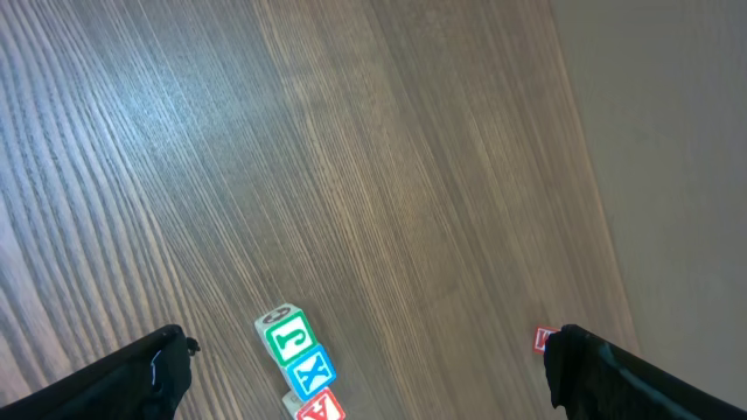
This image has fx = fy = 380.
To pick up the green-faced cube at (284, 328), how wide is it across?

3.2 cm.

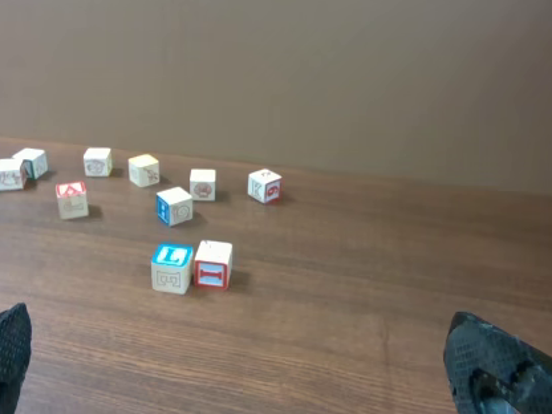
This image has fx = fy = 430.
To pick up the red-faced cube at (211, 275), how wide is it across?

3.1 cm.

